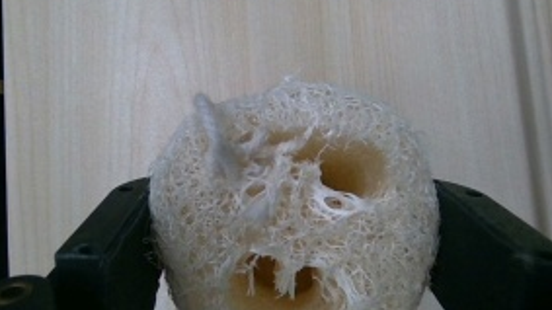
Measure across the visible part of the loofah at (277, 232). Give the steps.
Actual size ≈ 5.0 cm
Edges: (160, 253), (435, 206)
Apparent size = √((435 − 160)² + (253 − 206)²) = 279 px
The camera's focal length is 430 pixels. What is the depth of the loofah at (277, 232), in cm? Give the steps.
Distance from the camera = focal length × actual size / apparent size = 430 × 5.0 / 279 = 7.7 cm
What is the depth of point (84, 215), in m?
0.173
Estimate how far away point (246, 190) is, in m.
0.072
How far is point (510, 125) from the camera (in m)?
0.158
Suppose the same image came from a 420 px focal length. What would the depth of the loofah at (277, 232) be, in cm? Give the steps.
Distance from the camera = focal length × actual size / apparent size = 420 × 5.0 / 279 = 7.5 cm
